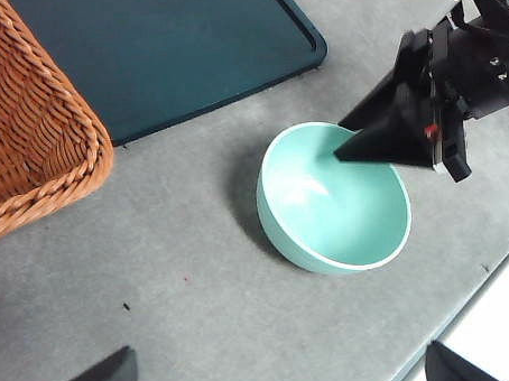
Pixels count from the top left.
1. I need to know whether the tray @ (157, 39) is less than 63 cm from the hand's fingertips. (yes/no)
yes
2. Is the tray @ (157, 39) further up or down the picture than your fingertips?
up
